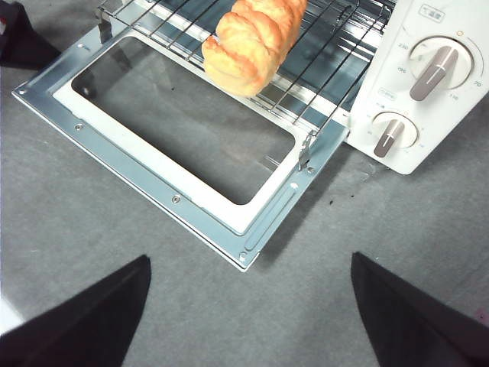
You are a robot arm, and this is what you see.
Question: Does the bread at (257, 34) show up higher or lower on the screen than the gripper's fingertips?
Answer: higher

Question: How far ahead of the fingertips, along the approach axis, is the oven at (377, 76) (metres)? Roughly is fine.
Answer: 0.16 metres

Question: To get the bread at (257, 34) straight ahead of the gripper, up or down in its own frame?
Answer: up

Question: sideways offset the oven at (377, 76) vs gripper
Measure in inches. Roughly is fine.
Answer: right: 4 inches

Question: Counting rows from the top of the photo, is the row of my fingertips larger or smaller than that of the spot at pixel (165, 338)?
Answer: smaller

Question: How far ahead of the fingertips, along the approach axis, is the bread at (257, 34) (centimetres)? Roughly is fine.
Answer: 18 centimetres

